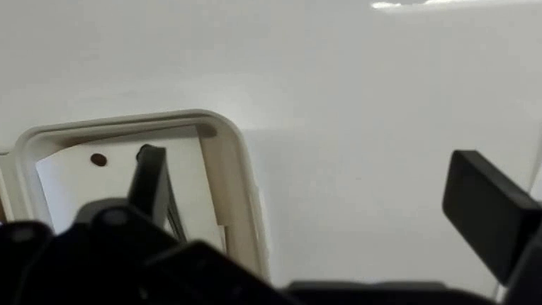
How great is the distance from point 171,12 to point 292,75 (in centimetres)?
9.2

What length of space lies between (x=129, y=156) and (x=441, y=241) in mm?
233

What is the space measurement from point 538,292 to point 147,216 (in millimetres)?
78

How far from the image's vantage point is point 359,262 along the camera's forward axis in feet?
1.325

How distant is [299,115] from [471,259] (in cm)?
16.4

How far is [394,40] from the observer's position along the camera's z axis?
0.345m

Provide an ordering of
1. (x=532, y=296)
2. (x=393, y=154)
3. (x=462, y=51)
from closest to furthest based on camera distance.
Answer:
1. (x=532, y=296)
2. (x=462, y=51)
3. (x=393, y=154)

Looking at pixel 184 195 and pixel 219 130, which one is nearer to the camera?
pixel 219 130

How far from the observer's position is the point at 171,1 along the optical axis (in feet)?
1.097

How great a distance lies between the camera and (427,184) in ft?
1.251

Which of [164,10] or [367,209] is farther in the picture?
[367,209]

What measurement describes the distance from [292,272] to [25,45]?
0.849 ft

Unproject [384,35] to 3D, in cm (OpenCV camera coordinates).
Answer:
(7.2, -7.6, 34.3)

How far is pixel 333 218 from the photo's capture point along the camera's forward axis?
392mm

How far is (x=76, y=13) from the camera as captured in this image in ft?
1.105

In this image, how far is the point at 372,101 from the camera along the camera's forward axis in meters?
0.360

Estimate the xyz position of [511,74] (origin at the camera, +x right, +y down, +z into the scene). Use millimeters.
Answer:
(152, -51, 351)

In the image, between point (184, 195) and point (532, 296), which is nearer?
point (532, 296)

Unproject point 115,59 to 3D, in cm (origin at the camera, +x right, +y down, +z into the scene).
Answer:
(-10.9, -6.4, 34.9)

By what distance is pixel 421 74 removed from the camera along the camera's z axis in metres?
0.353

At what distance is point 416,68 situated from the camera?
351mm

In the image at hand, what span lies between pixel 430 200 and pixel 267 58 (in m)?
0.153

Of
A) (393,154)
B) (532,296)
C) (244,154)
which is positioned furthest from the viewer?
(393,154)
